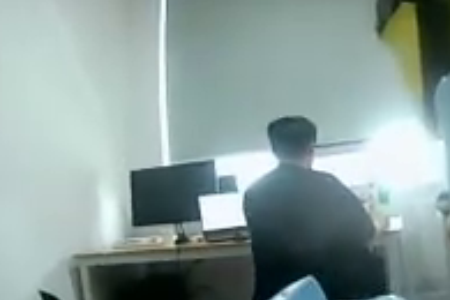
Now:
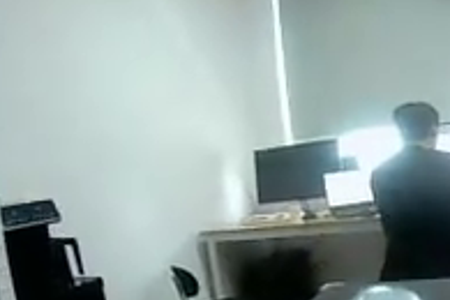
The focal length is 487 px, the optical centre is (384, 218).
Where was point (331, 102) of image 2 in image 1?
[212, 123]
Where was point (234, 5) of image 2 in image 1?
[121, 18]
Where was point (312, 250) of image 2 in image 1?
[186, 275]
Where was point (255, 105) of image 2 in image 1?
[134, 122]
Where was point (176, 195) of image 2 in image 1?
[49, 214]
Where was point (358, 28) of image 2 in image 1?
[243, 46]
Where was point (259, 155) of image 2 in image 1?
[136, 176]
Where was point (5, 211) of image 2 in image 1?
out of view
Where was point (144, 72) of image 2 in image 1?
[23, 81]
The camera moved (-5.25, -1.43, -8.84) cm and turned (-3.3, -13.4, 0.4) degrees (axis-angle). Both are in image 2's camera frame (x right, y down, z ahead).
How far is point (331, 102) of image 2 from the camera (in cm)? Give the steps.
In image 1: (212, 123)
Lens distortion: too large to triangulate
Depth ~ 298.1 cm
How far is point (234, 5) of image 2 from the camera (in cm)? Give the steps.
In image 1: (121, 18)
Lens distortion: too large to triangulate
Depth ~ 298.2 cm
